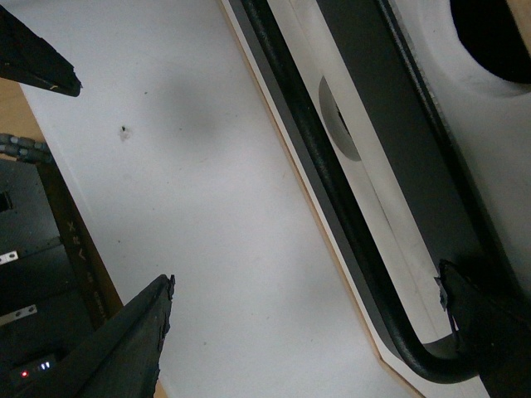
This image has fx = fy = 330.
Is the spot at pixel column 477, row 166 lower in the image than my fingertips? no
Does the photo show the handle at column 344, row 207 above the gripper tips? yes
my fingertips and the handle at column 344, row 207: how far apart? 2.7 cm
